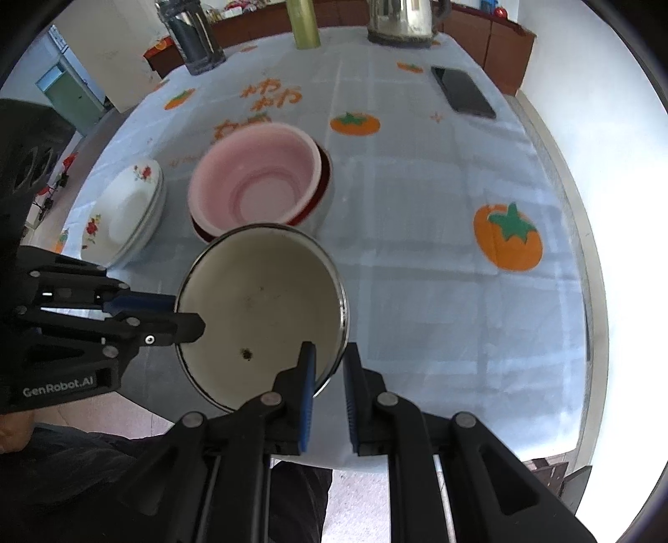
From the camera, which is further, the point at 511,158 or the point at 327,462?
the point at 511,158

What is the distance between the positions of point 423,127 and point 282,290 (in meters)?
0.274

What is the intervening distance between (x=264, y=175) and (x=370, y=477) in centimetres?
105.2

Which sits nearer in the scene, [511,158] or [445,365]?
[445,365]

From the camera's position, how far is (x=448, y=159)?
0.244 metres

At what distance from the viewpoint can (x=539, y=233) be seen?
202mm

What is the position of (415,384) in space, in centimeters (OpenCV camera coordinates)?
(7.0, 7.8, 18.3)

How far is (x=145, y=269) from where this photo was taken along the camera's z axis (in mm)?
259

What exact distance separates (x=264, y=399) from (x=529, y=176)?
360 mm

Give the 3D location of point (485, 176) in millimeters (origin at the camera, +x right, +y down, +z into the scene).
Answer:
(182, -126, 231)

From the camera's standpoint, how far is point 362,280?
216 mm

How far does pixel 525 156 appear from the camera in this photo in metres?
0.234

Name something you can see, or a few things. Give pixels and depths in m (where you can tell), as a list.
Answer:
- phone [463, 90]: 0.281 m
- table [418, 251]: 0.216 m
- kettle [403, 21]
- dark jar [196, 37]
- green bottle [304, 25]

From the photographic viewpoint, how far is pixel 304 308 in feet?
0.534

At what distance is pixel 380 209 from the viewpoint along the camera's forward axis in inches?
9.22

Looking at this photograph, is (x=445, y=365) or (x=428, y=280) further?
(x=428, y=280)

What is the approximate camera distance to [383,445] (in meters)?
0.068

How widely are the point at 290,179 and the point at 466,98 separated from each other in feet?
1.045
